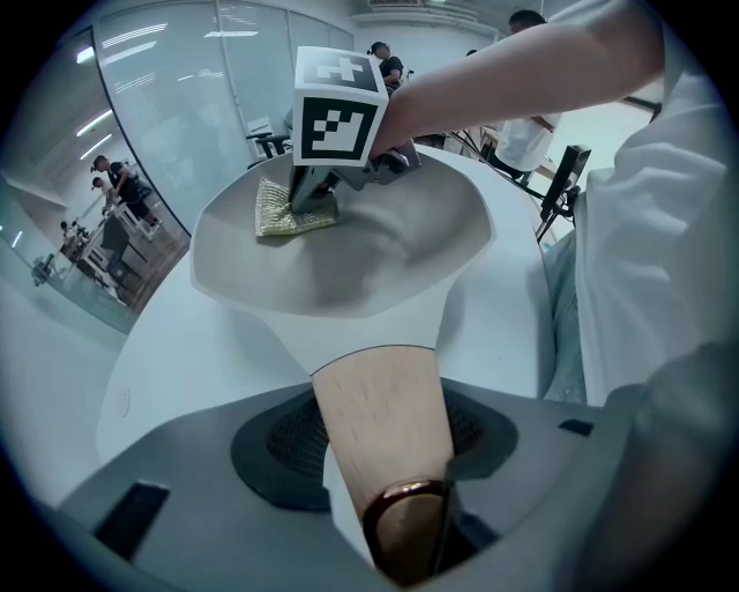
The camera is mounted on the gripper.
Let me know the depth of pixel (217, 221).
15.7 centimeters
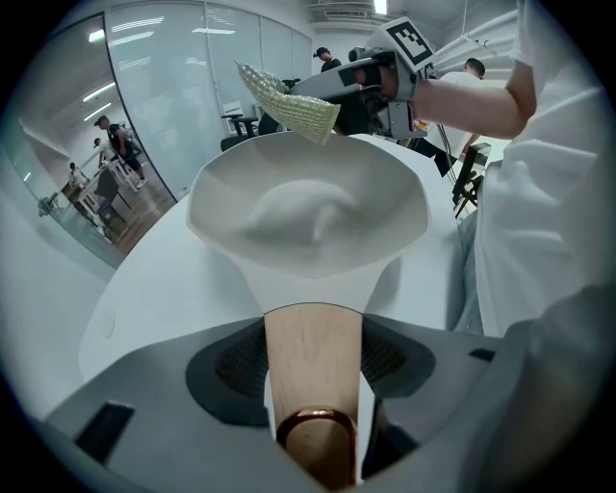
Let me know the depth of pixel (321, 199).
26.9 centimeters
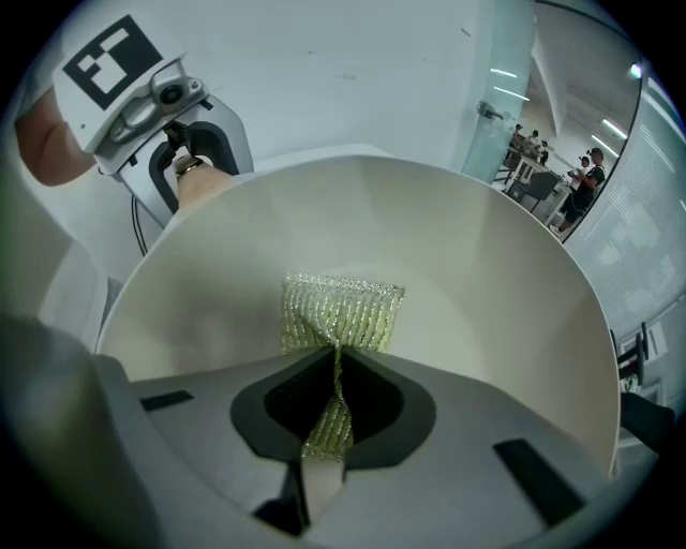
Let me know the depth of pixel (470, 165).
74.7 centimeters
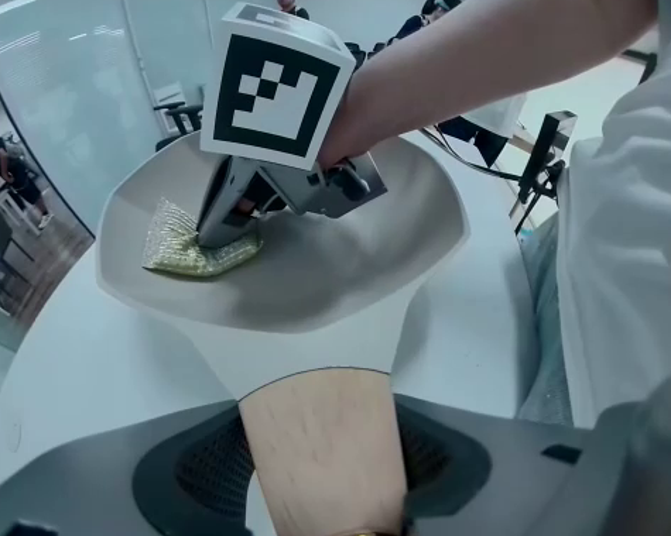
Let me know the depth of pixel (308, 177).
13.7 centimeters
